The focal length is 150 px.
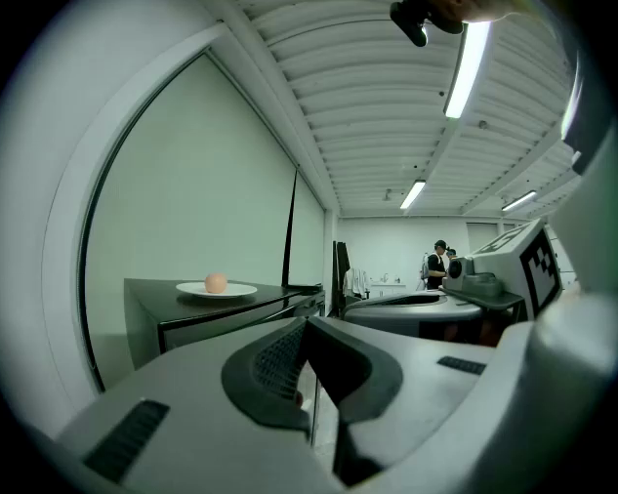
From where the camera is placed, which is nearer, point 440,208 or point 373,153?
point 373,153

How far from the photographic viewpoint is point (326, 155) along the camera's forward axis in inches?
85.47

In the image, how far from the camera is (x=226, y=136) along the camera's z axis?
0.82 m

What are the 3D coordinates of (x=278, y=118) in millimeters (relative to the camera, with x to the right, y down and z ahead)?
(-306, -1325, 1216)

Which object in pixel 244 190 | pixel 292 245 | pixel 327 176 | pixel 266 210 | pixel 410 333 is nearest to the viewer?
pixel 410 333

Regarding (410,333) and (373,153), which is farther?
(373,153)

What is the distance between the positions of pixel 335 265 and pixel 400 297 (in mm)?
3465

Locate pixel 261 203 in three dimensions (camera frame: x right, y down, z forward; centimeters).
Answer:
(-44.4, -40.5, 130.5)

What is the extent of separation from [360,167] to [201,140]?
8.092 feet

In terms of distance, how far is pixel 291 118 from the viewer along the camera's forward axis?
1299 mm

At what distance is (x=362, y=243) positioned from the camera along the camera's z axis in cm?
408.6

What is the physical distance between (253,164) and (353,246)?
3556 mm

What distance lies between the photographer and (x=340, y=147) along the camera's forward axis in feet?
6.46

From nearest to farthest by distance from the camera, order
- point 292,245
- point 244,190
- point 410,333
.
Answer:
1. point 410,333
2. point 244,190
3. point 292,245

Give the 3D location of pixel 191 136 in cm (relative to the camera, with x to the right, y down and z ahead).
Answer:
(-66.5, -63.2, 58.2)

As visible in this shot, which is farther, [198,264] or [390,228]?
[390,228]

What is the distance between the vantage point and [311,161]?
6.580 ft

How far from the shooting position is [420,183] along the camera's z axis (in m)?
1.97

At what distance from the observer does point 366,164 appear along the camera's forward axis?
2284 millimetres

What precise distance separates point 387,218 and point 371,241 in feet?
2.87

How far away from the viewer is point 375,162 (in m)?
2.20

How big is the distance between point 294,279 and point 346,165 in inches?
83.32

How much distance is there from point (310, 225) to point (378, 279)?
2.51m
